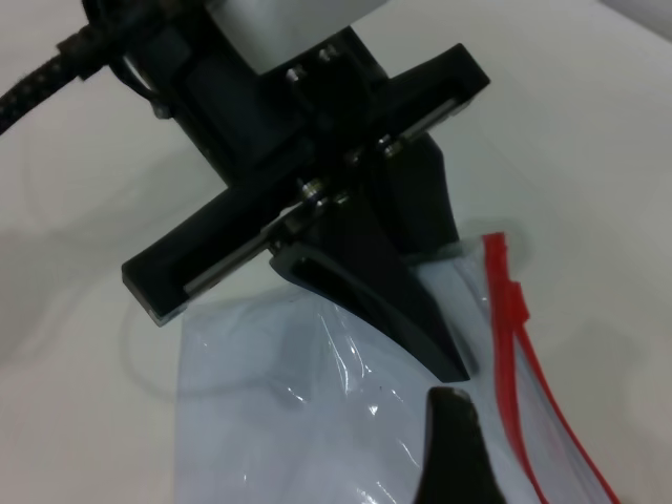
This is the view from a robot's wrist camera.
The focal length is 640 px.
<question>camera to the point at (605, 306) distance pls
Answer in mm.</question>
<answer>About 313mm</answer>
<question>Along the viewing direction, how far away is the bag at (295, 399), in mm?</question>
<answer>About 330mm</answer>
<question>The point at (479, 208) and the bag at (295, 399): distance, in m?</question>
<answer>About 0.146m</answer>
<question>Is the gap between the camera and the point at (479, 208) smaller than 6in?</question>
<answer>No</answer>
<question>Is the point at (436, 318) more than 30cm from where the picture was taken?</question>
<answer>No</answer>
